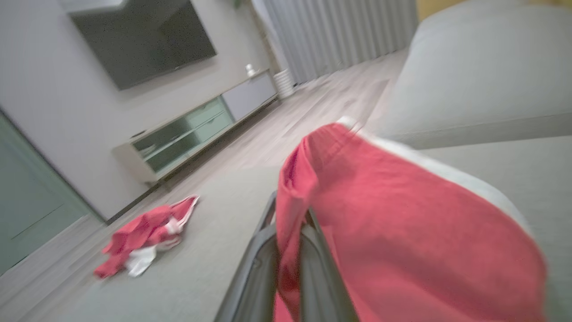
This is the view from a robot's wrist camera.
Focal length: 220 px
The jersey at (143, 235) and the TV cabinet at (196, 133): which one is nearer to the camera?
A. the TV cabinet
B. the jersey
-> B
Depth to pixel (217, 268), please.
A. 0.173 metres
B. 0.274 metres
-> B
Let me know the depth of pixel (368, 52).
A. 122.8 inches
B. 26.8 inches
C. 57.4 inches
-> A
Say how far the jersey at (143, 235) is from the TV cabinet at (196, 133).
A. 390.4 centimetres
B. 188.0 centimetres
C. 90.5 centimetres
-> B
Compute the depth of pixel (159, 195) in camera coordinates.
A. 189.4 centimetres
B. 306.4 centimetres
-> A
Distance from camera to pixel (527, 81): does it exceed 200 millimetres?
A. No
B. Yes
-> B
